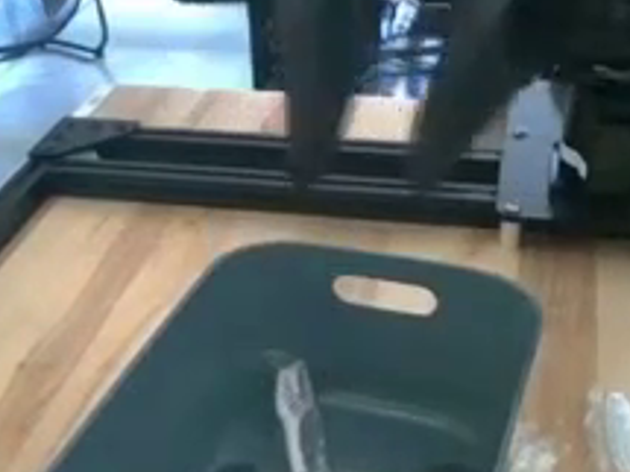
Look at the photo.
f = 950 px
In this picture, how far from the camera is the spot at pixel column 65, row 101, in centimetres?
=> 303.4 cm.
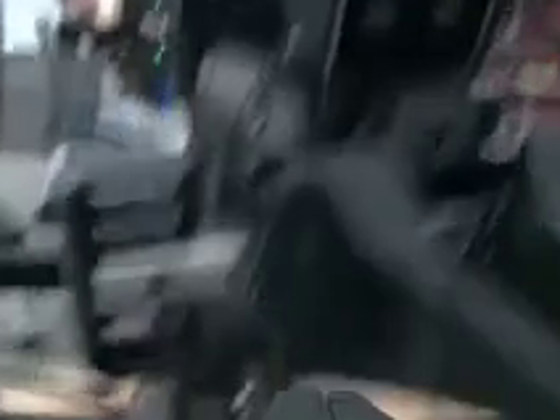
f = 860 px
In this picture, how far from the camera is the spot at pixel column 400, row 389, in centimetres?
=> 18.7 cm.
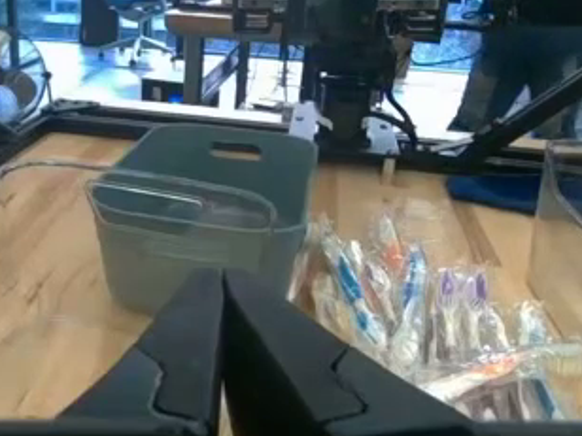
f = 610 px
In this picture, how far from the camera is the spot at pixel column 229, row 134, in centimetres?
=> 55.7 cm.
